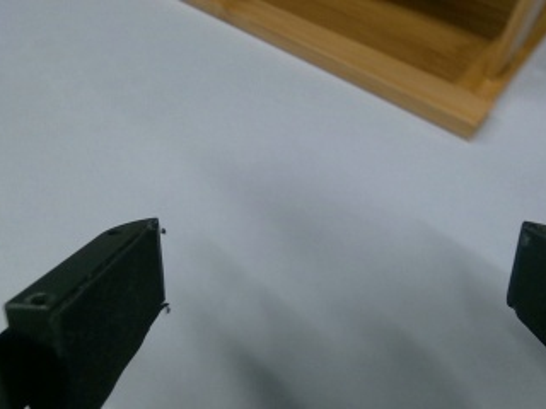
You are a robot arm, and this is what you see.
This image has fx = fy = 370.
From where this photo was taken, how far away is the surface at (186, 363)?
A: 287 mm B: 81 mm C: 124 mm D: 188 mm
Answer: C
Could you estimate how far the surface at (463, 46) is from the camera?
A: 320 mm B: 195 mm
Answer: B
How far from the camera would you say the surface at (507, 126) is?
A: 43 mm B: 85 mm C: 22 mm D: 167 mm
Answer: D
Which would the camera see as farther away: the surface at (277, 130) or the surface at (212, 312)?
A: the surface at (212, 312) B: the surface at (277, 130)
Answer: B
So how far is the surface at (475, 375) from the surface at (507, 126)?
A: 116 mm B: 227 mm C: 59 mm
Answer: A
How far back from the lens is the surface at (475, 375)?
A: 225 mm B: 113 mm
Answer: B
